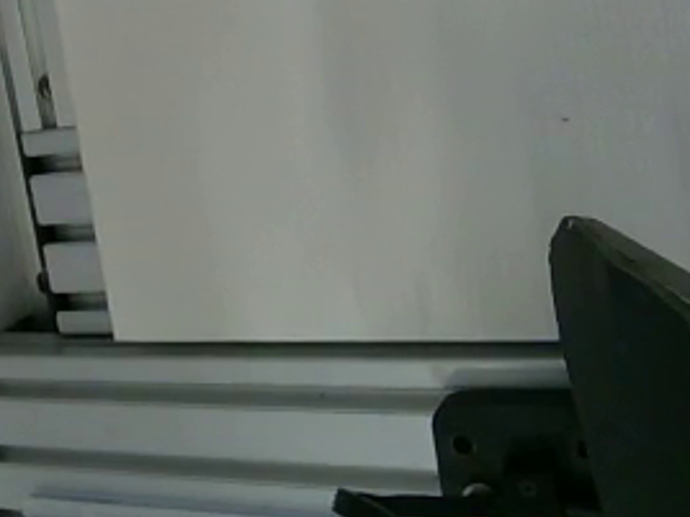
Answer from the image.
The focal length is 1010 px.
Estimate the camera's range to point <52, 497>.
Answer:
About 42.8 cm
Roughly how much farther back than point <670, 384> is point <438, 505>?
Answer:
About 24.5 cm
What's the z-distance of point <52, 363> from the camera?
Answer:
About 41.3 cm
